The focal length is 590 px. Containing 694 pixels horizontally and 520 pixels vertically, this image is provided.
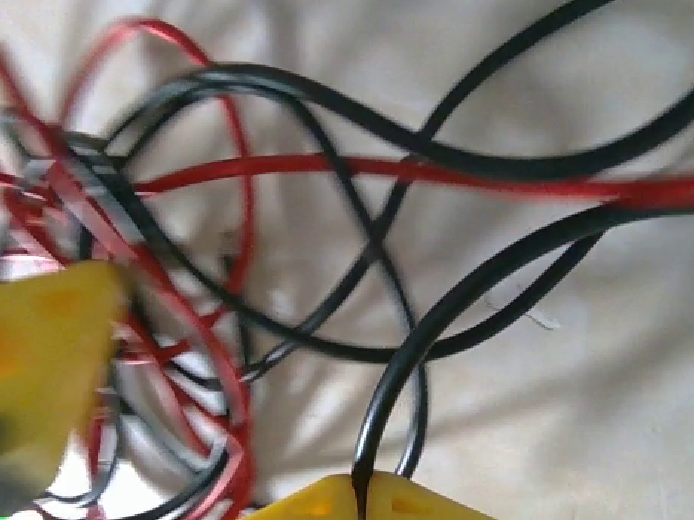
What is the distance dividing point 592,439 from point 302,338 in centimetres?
6.3

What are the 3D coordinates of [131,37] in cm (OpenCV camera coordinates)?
(-5.2, -5.4, 14.5)

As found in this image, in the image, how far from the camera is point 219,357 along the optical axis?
0.129 meters

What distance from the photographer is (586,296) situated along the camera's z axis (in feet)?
0.361

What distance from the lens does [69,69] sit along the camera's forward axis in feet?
0.507

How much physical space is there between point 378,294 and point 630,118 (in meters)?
0.060

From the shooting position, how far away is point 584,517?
116mm

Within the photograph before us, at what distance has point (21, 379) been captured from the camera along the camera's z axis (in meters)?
0.084

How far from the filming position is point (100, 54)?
0.149 meters

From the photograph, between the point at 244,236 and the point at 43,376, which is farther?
the point at 244,236

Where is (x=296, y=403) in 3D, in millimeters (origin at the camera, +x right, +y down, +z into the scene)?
(-12, 35, 141)

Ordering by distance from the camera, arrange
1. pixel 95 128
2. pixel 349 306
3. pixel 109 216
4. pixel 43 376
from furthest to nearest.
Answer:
pixel 95 128, pixel 349 306, pixel 109 216, pixel 43 376

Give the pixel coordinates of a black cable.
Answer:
[503,274]

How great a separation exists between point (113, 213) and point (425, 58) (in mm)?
67

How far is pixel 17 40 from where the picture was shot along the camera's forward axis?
0.161 metres

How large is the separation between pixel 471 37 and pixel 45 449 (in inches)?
3.98

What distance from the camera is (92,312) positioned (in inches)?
3.81

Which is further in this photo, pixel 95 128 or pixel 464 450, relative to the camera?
pixel 95 128
